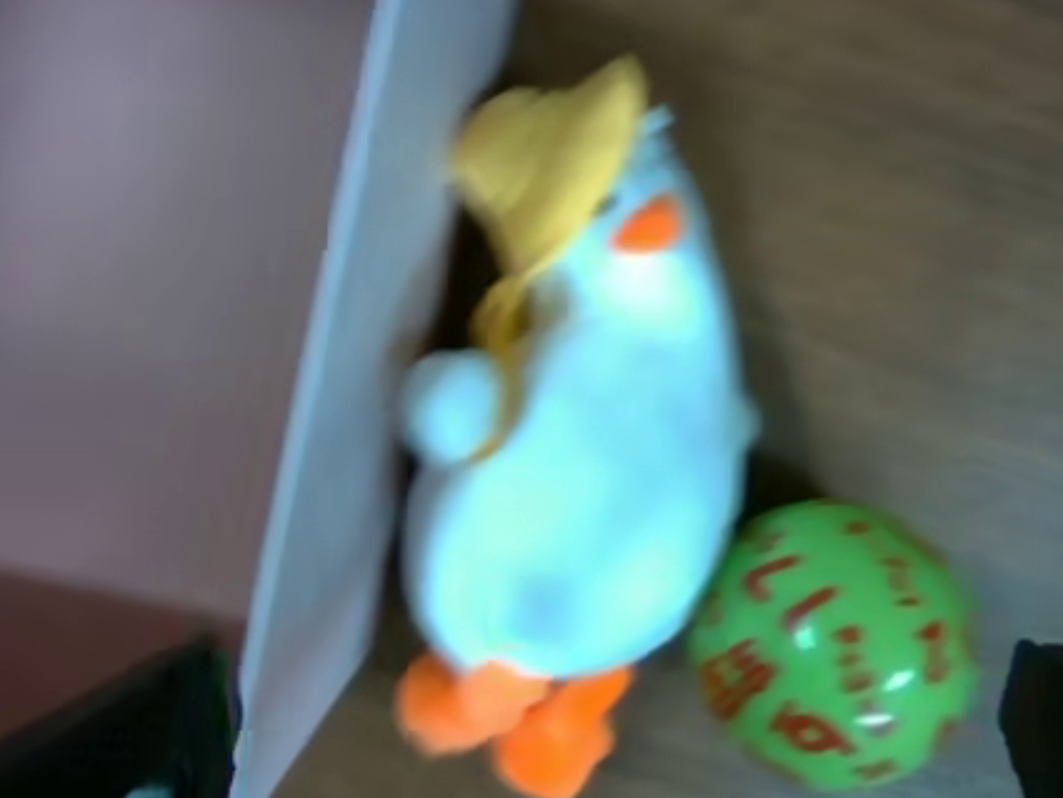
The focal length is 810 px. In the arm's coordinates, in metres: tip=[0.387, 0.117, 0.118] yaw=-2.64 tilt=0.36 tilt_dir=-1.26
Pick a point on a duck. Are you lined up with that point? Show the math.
Duck: pixel (574, 454)
Spot straight below the gripper: (616, 521)
Error right in the picture ≈ -0.008 m
Error up in the picture ≈ 0.014 m
Picture right, in the arm's axes = (cos(yaw), sin(yaw)) = (cos(-2.64), sin(-2.64)) = (-0.877, -0.481)
Picture up, in the arm's axes = (-sin(yaw), cos(yaw)) = (0.481, -0.877)
Move = error right × picture right + error up × picture up = -0.008 × (-0.877, -0.481) + 0.014 × (0.481, -0.877) = (0.014, -0.008) m
Target = tip + move = (0.387, 0.117) + (0.014, -0.008) = (0.401, 0.109) m
Distance to move = √(0.014² + (-0.008)²) = 0.016 m
Lined up (within 0.02 m)? 0.016 < 0.02, so yes
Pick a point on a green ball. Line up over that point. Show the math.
Green ball: pixel (831, 644)
Spot straight below the gripper: (616, 521)
Error right in the picture ≈ 0.043 m
Error up in the picture ≈ -0.024 m
Picture right, in the arm's axes = (cos(yaw), sin(yaw)) = (cos(-2.64), sin(-2.64)) = (-0.877, -0.481)
Picture up, in the arm's axes = (-sin(yaw), cos(yaw)) = (0.481, -0.877)
Move = error right × picture right + error up × picture up = 0.043 × (-0.877, -0.481) + (-0.024) × (0.481, -0.877) = (-0.049, 0.000) m
Target = tip + move = (0.387, 0.117) + (-0.049, 0.000) = (0.338, 0.117) m
Distance to move = √((-0.049)² + 0.000²) = 0.049 m
Already lined up (within 0.02 m)? 0.049 ≥ 0.02, so no
